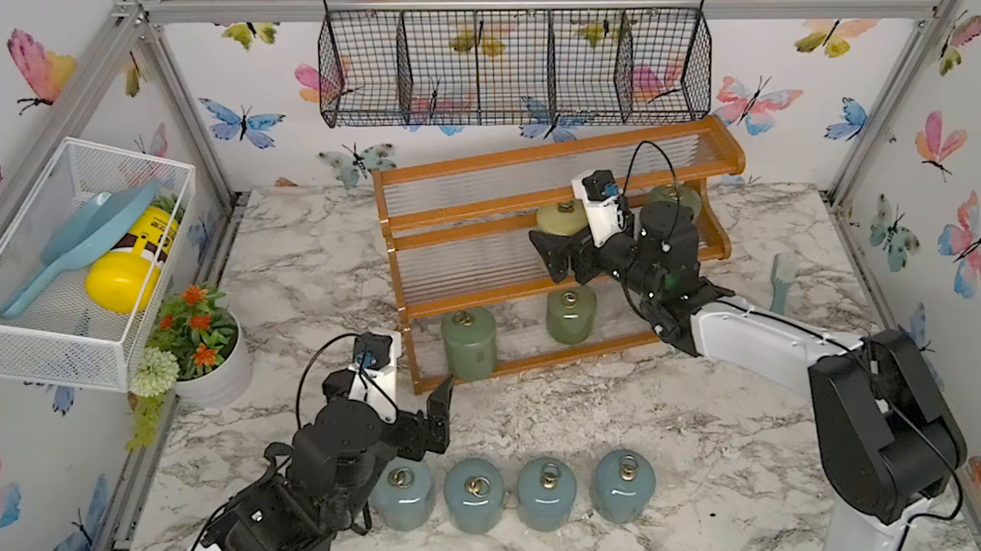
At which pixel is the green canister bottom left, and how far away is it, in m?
(469, 332), 0.923 m
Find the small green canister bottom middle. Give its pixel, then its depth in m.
(570, 323), 0.978 m
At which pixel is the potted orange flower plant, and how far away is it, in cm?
(198, 352), 86.7 cm
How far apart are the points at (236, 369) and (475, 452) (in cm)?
35.0
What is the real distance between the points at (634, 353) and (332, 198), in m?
0.639
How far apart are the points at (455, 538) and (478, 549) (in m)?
0.033
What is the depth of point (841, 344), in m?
0.551
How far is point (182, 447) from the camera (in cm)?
92.2
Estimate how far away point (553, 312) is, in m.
0.976
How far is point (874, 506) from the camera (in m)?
0.506
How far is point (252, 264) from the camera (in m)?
1.135
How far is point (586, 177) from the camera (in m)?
0.790
